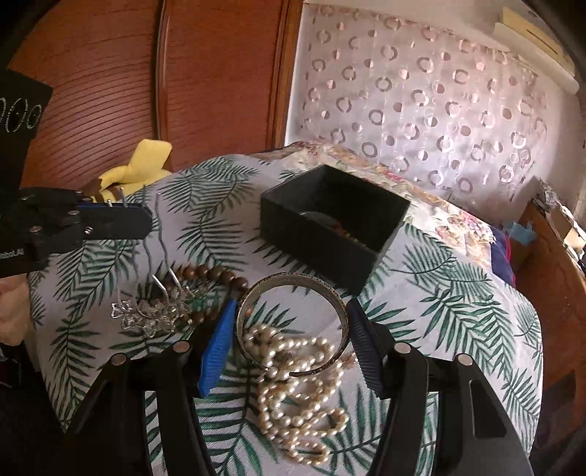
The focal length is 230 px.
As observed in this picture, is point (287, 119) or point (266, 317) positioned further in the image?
point (287, 119)

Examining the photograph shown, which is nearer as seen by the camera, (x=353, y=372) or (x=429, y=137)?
(x=353, y=372)

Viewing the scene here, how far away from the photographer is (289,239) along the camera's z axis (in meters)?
0.22

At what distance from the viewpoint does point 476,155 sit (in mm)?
1276

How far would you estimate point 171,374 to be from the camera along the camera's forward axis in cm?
5.8

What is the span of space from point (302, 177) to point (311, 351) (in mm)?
192

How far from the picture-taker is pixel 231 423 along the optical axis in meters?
0.11

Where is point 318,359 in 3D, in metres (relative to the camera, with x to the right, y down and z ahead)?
(0.019, 0.081, 0.148)

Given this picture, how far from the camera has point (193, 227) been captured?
10.16 inches

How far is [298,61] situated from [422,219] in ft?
6.38

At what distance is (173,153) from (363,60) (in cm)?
175.2

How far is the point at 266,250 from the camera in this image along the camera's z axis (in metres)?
0.24

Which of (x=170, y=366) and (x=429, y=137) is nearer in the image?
(x=170, y=366)

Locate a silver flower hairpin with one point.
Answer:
(150, 311)

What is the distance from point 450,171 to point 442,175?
3.72 inches

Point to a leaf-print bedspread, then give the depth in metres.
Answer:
(458, 293), 0.214 metres

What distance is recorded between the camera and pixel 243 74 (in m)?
0.86

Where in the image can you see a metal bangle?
(293, 289)

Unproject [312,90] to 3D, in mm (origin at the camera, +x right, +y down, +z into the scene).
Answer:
(199, -1512, 1793)

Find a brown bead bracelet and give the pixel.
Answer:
[216, 275]

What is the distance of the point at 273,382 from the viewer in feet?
0.44
